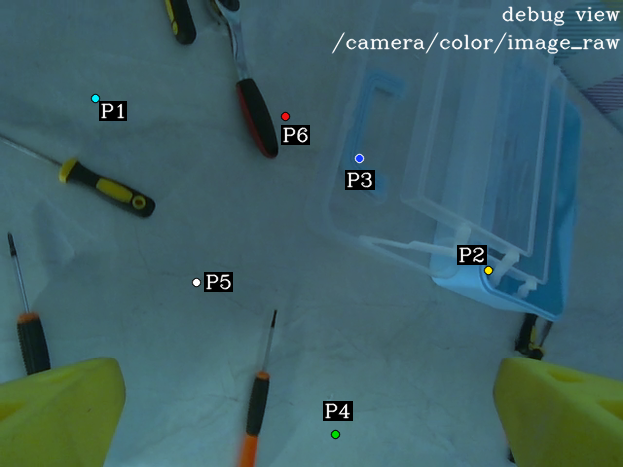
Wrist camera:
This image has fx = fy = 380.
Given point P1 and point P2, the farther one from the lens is point P2.
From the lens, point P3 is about 14.6 inches away.
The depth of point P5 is 11.3 inches.
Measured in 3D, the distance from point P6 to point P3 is 3.3 inches.
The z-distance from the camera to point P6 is 13.4 inches.
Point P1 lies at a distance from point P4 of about 13.0 inches.
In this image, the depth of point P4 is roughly 13.3 inches.
